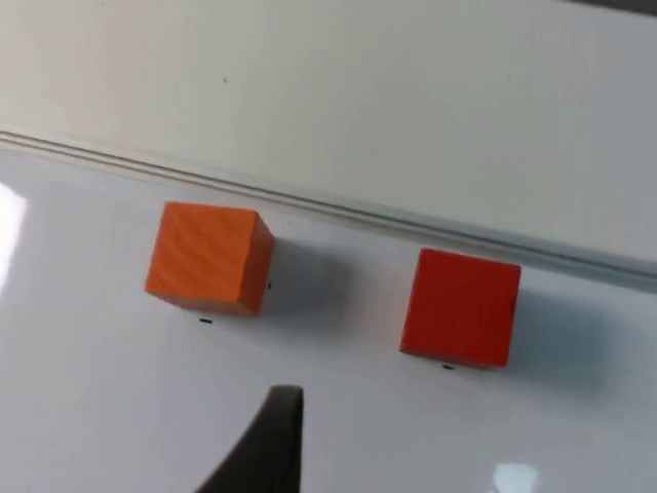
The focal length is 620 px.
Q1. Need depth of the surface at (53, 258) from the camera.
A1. 37.5 cm

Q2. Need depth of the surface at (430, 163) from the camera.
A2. 36.8 cm

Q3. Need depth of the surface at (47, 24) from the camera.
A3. 42.2 cm

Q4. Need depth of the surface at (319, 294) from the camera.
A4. 35.2 cm

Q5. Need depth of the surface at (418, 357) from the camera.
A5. 33.8 cm

